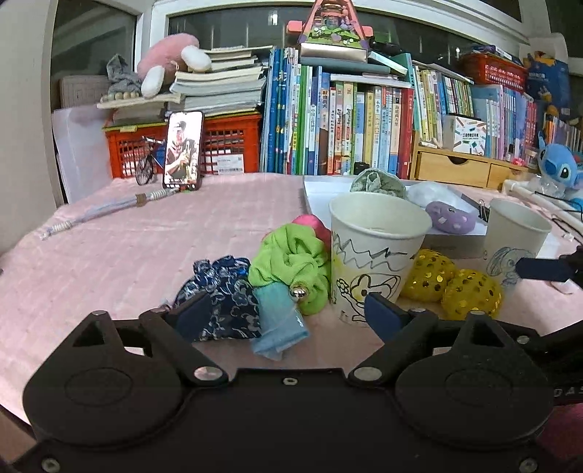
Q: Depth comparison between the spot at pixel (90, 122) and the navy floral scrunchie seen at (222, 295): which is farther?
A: the spot at pixel (90, 122)
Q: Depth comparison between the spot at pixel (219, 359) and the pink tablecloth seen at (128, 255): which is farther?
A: the pink tablecloth seen at (128, 255)
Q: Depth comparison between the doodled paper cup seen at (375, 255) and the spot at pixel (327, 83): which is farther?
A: the spot at pixel (327, 83)
